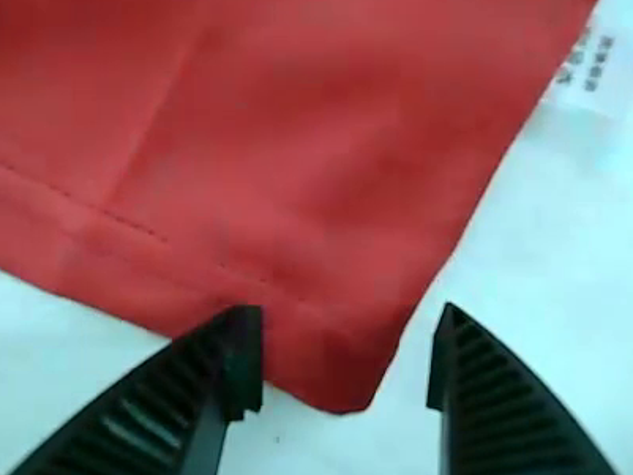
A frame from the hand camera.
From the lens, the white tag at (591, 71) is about 127 mm away.
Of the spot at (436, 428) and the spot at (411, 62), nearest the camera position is the spot at (411, 62).
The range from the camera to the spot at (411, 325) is 148 mm.
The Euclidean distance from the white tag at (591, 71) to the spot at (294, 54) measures 52 mm.
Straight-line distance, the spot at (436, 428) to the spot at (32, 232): 94 mm.
